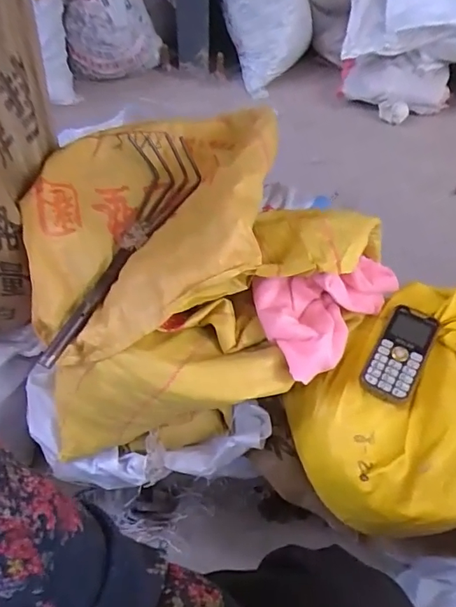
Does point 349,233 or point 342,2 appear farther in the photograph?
point 342,2

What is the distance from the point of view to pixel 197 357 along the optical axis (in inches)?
21.68

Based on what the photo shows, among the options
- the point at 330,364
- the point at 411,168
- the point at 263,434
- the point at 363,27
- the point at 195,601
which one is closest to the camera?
the point at 195,601

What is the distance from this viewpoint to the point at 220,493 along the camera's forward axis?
920 mm

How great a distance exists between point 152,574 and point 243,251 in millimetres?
301

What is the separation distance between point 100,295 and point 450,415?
1.378 feet

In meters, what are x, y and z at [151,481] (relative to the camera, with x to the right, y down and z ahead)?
(-0.100, 0.233, 0.629)

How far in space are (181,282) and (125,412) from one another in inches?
7.26

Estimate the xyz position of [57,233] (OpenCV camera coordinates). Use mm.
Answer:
(-197, -81, 554)

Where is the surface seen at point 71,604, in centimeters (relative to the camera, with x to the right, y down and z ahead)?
(-10.8, 20.7, 33.1)

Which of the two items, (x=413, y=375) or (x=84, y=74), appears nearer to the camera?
(x=413, y=375)

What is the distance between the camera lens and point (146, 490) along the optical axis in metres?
0.883

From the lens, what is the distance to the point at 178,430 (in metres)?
0.651

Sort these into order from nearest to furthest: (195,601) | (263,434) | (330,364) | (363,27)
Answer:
(195,601) → (330,364) → (263,434) → (363,27)

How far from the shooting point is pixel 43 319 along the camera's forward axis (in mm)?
550

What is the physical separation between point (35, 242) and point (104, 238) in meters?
0.082

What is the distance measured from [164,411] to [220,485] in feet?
1.343

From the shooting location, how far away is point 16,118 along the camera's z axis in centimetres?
56.9

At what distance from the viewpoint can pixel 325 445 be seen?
1.794ft

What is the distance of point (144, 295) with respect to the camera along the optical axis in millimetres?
508

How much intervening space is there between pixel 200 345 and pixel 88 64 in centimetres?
146.6

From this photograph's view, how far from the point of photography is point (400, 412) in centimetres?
53.7
